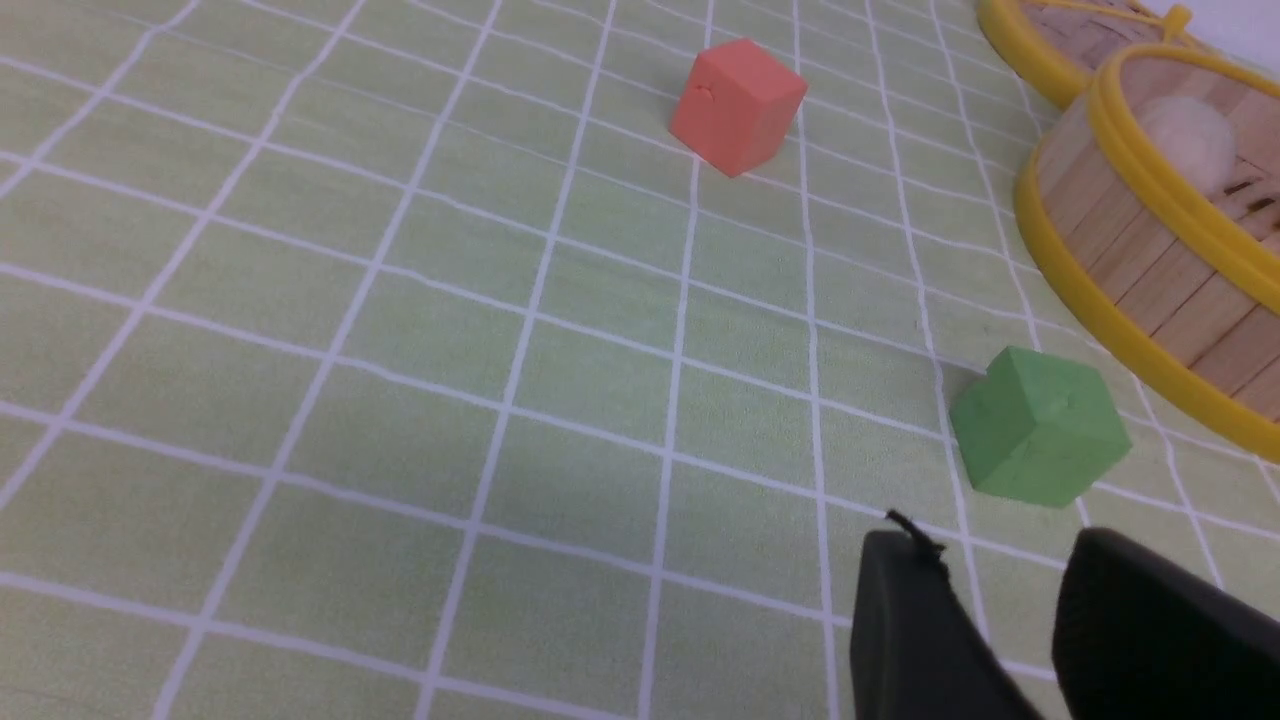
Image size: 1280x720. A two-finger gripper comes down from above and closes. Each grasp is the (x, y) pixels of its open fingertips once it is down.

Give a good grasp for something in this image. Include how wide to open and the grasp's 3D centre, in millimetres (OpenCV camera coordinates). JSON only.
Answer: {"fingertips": [[677, 88], [781, 168]], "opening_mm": 57, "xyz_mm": [34, -100, 372]}

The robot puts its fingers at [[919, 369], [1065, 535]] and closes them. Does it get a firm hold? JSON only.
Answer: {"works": true}

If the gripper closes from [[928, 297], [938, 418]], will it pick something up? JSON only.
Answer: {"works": false, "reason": "slips"}

